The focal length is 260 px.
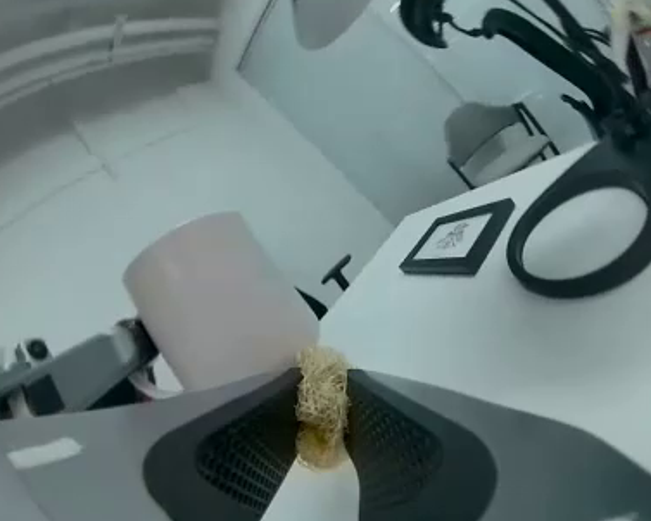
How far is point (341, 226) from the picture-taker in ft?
6.702

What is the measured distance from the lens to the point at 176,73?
1801mm

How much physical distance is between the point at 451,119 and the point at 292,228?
127.4 centimetres

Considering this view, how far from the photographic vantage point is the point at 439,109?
4.923 ft

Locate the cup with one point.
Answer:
(223, 294)

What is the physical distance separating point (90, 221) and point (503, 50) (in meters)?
2.620

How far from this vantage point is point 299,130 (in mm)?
2108

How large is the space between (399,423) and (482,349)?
0.149 meters

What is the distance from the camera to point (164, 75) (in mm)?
1743

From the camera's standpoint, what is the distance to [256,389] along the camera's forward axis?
0.090 meters

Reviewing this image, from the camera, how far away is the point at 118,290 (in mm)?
1193

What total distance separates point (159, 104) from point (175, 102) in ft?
0.416

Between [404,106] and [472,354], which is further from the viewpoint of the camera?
[404,106]

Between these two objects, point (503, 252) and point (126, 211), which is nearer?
point (503, 252)

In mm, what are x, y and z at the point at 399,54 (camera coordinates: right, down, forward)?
(486, -1351, 1387)

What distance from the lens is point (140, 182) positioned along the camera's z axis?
4.660 ft

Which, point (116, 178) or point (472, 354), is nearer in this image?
point (472, 354)

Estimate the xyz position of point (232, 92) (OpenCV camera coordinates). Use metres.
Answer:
(-0.843, -1.491, 1.998)
